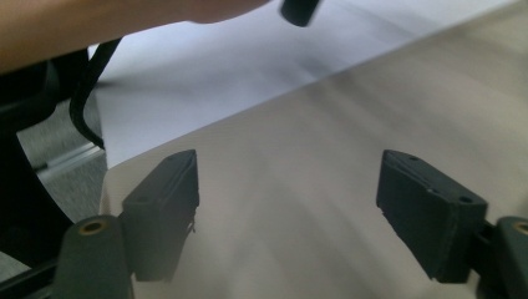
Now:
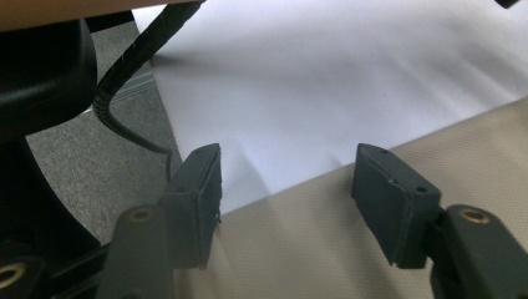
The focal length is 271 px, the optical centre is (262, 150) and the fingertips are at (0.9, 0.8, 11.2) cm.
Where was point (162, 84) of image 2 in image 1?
[101, 101]
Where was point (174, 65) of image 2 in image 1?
[113, 87]
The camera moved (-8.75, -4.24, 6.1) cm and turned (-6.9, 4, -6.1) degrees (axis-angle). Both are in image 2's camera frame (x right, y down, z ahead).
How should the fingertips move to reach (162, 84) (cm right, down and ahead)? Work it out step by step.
Same point in image 1: (101, 101)
Lens distortion: small
With the camera's turn undone = (101, 101) rotated by (6.9, -4, 6.1) degrees = (77, 44)
Shift in x = 77 - 162 = -85 px
Pixels from centre = 77 - 262 = -185 px
Depth = (focal length · move right - pixels from centre · move ahead) / shift = (271 · (-8.75) - (-185) · 6.1) / (-85) = (-2371.25 - (-1128.5)) / (-85) = -1242.75 / (-85) = 14.6 cm
Right of the camera = (x - centre x) · depth / focal length = (162 - 262) · 14.6 / 271 = -5.4 cm
Down from the camera = (y - centre y) · depth / focal length = (84 - 150) · 14.6 / 271 = -3.6 cm
Offset = (right, down, depth) - fingertips = (-5.4, -3.6, 14.6) - (0.9, 0.8, 11.2) = (-6.3, -4.4, 3.4) cm
Between the fingers? no
